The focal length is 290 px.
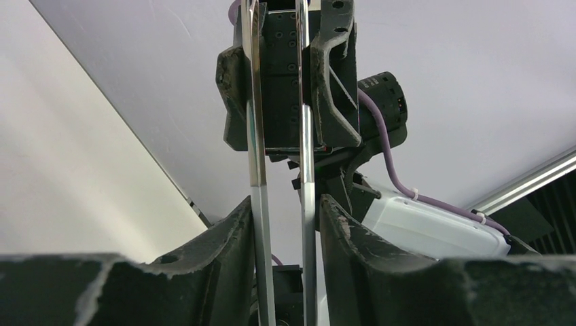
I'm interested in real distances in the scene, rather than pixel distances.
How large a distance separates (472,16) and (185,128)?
59.7cm

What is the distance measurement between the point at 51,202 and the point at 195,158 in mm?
325

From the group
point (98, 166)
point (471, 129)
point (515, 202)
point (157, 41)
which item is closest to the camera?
point (98, 166)

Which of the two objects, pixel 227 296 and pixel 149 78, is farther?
pixel 149 78

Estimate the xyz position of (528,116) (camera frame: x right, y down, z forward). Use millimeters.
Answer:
(505, -102, 623)

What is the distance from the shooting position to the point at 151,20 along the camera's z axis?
53.1cm

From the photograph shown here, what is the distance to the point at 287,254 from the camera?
0.700 m

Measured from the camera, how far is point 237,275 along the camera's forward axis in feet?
0.273

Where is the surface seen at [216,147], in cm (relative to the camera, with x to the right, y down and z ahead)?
(-15.9, -3.4, 61.0)

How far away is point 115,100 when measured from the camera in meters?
0.565

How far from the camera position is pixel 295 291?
1.120ft

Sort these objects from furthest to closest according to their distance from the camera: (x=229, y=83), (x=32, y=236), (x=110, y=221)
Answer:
(x=110, y=221) → (x=32, y=236) → (x=229, y=83)

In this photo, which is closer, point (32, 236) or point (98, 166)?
point (32, 236)

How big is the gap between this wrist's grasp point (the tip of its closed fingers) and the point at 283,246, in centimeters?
57.1

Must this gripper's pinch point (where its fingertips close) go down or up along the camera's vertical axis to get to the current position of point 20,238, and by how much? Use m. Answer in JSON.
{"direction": "down", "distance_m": 0.045}

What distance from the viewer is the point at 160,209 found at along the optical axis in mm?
457

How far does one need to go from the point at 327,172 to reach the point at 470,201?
1.858 ft

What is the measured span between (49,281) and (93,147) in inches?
17.10

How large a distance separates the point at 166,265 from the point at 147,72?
584mm

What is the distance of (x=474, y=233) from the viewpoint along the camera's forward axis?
32.0cm

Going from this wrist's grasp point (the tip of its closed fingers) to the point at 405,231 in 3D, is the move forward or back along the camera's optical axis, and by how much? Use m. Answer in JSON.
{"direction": "forward", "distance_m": 0.162}

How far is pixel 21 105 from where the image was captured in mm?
324

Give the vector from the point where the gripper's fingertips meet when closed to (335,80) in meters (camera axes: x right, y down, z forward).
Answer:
(0.024, -0.062, 0.002)

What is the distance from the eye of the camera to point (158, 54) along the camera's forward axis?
1.802 ft

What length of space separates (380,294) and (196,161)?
607 millimetres

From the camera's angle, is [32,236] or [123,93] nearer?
[32,236]

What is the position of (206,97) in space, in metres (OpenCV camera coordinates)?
(-0.169, -0.131, 0.579)
